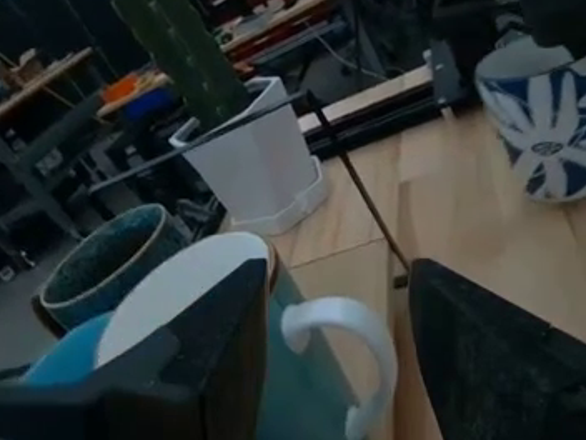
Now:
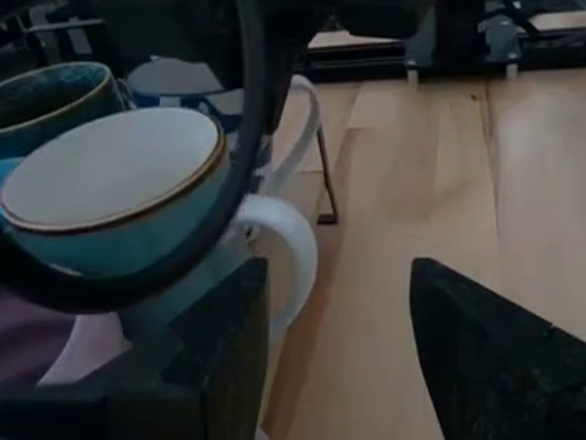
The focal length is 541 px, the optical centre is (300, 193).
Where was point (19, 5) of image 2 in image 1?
[80, 150]
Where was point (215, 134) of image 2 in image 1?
[265, 248]
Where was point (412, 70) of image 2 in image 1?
[444, 108]
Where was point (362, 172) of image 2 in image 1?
[426, 223]
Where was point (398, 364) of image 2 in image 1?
hidden
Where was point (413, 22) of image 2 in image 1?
moved
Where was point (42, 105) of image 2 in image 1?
[116, 255]
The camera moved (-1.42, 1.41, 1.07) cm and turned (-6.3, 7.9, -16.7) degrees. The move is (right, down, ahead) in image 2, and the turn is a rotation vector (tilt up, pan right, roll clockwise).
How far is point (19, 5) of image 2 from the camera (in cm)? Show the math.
In image 1: (80, 150)
Lens distortion: small
Without the rotation = (80, 150) rotated by (6.3, -7.9, 16.7) degrees = (16, 6)
Shift in x = 16 - 19 = -3 px, too small to triangulate
Depth: about 355.0 cm
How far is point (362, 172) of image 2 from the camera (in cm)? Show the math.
In image 1: (426, 223)
Lens distortion: small
Without the rotation = (426, 223) rotated by (6.3, -7.9, 16.7) degrees = (345, 188)
Shift in x = 345 - 362 = -17 px
Pixels from centre = 345 - 300 = 45 px
Depth = (focal length * move right - pixels from centre * move ahead) / shift = (541 * (-1.42) - 45 * 1.07) / (-17) = (-768.22 - 48.15) / (-17) = -816.37 / (-17) = 48.0 cm
